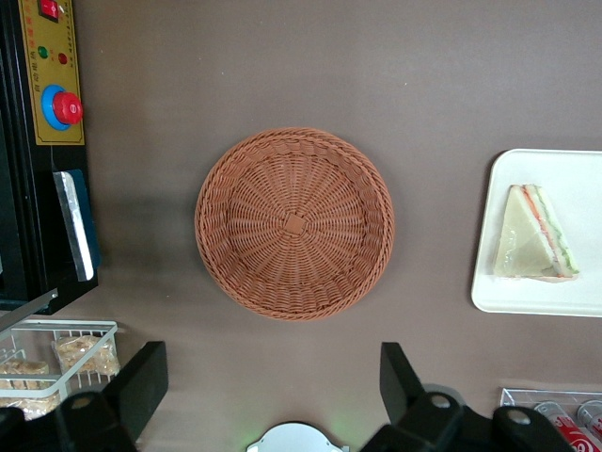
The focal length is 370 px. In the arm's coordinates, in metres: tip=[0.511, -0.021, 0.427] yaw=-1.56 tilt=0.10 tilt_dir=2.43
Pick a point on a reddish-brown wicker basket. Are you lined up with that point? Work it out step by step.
Reddish-brown wicker basket: at (295, 226)
Where the gripper would land: (311, 200)
Offset right in the picture ≈ -0.025 m
Offset up in the picture ≈ -0.041 m
Picture right, in the arm's axes = (cos(yaw), sin(yaw)) = (cos(-1.56), sin(-1.56)) = (0.011, -1.000)
Picture up, in the arm's axes = (-sin(yaw), cos(yaw)) = (1.000, 0.011)
Move = offset right * picture right + offset up * picture up = -0.025 * (0.011, -1.000) + (-0.041) * (1.000, 0.011) = (-0.041, 0.025) m
Goal = tip + move = (0.511, -0.021) + (-0.041, 0.025) = (0.470, 0.004) m
Distance to move = sqrt((-0.041)^2 + 0.025^2) = 0.048 m
Lined up (within 0.02 m)? 0.048 >= 0.02, so no
